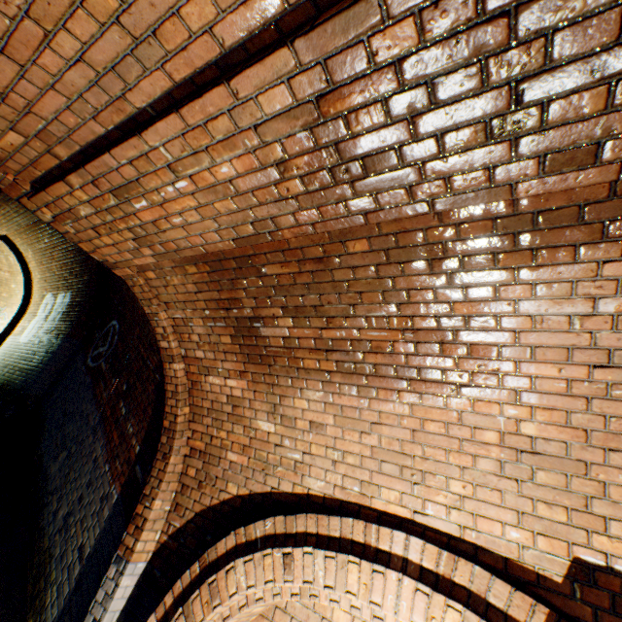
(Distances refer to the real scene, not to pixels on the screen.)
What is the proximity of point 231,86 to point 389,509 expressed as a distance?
2685 mm

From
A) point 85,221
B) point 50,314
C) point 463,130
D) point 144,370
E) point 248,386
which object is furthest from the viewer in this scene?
point 50,314

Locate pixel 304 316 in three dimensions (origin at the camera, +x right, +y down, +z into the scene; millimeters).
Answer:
(-49, 41, 2395)

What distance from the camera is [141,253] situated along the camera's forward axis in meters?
2.57

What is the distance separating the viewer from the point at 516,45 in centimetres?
88

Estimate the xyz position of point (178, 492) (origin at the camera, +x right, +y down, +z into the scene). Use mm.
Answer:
(-1435, 1961, 3365)

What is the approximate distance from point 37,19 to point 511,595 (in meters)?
3.50

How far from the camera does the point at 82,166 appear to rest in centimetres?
188

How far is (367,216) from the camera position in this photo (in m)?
1.55

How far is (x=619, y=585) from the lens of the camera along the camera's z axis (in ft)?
5.24

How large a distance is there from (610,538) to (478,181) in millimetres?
1980

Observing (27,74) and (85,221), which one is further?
(85,221)

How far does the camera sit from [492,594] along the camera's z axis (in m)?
1.75

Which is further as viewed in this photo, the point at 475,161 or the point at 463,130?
the point at 475,161

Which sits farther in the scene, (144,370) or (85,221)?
(144,370)

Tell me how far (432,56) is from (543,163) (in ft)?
1.80

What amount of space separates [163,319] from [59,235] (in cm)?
738

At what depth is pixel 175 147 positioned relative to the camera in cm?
155

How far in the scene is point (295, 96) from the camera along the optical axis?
1.18 metres

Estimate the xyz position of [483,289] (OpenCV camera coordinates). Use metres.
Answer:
(0.93, -0.12, 1.67)

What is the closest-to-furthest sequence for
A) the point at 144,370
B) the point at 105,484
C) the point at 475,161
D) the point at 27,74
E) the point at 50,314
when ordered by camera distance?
the point at 475,161, the point at 27,74, the point at 105,484, the point at 144,370, the point at 50,314

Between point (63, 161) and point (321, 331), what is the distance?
2.09m

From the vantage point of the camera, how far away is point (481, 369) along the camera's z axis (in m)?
1.87
